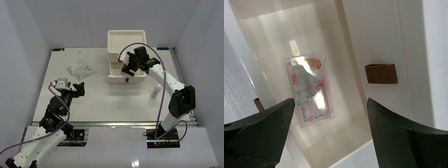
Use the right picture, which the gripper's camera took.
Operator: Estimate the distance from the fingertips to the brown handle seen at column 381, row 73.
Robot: 6.1 cm
